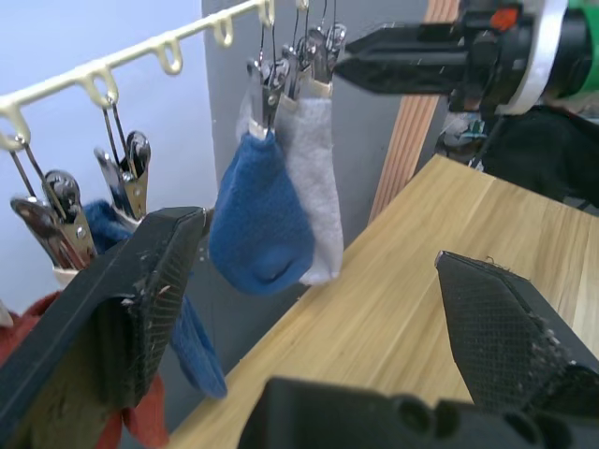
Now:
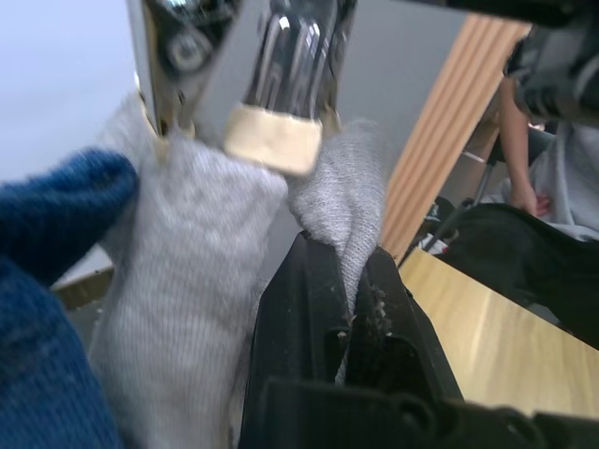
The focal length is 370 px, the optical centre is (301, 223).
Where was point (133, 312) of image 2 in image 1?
[297, 159]
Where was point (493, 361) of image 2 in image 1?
[488, 220]
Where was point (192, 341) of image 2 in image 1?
[315, 164]
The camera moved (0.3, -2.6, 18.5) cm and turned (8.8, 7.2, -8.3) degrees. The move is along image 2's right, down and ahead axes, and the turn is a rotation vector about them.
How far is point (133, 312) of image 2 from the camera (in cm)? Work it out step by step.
Match in image 1: (297, 159)
Lens distortion: small
Without the rotation = (297, 159) rotated by (-8.8, -7.2, 8.3) degrees = (256, 213)
Disparity in x = 256 - 133 = 123 px
Pixels from centre = 256 - 301 = -45 px
Depth = (focal length * move right - pixels from centre * move ahead) / disparity = (370 * 0.3 - (-45) * 18.5) / 123 = (111 - (-832.5)) / 123 = 943.5 / 123 = 7.7 cm
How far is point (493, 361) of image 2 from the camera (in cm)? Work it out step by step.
Match in image 1: (488, 220)
Lens distortion: small
Without the rotation = (488, 220) rotated by (-8.8, -7.2, 8.3) degrees = (430, 299)
Disparity in x = 430 - 493 = -63 px
Pixels from centre = 430 - 301 = 129 px
Depth = (focal length * move right - pixels from centre * move ahead) / disparity = (370 * 0.3 - 129 * 18.5) / (-63) = (111 - 2386.5) / (-63) = -2275.5 / (-63) = 36.1 cm
